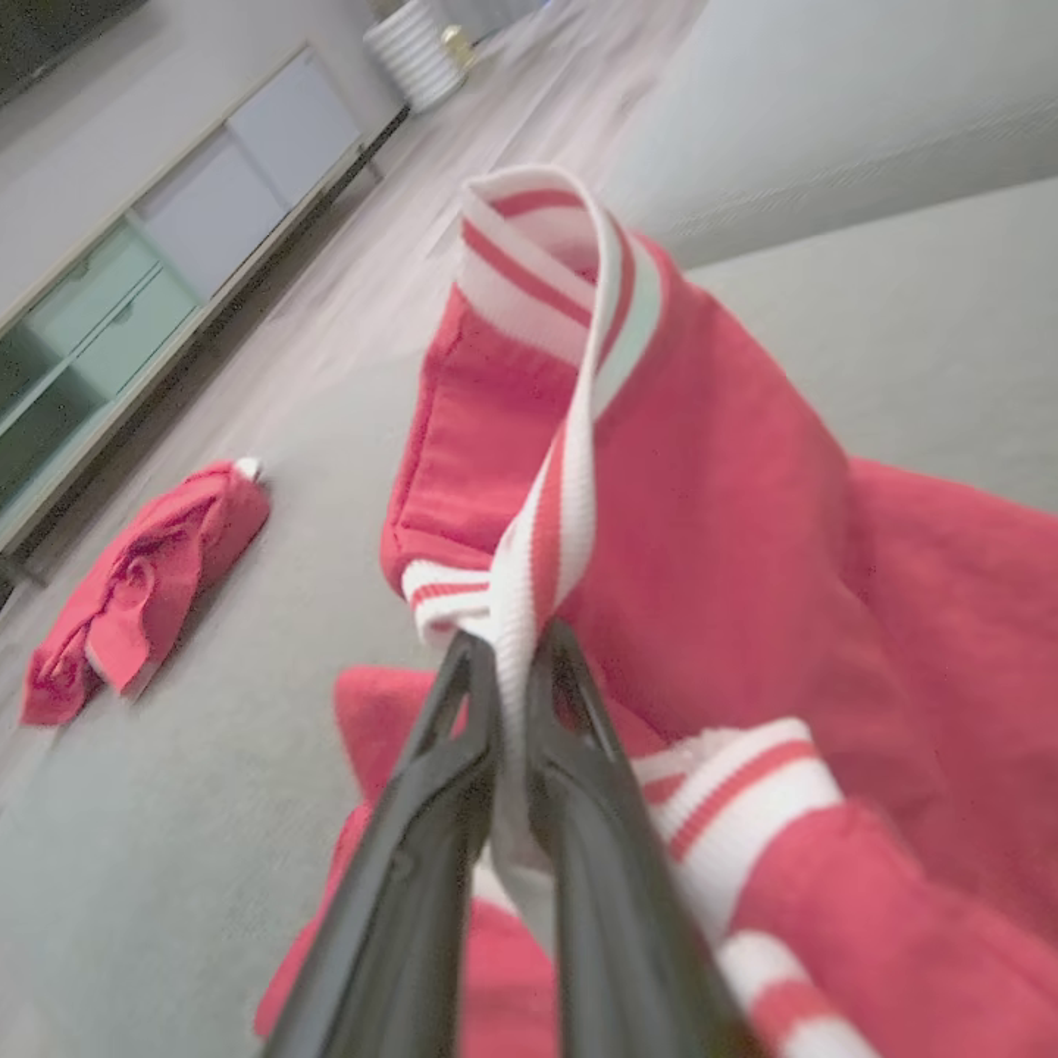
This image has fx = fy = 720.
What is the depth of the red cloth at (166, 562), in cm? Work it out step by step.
Physical span ≈ 21.8 cm
Opposite edges: (42, 723), (237, 471)
Apparent span = √((237 − 42)² + (723 − 471)²) = 319 px
Distance from the camera = focal length × physical span ÷ apparent span = 720 × 21.8 ÷ 319 = 49.2 cm
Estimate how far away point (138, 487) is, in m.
2.040
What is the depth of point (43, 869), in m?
0.414
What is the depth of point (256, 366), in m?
2.149
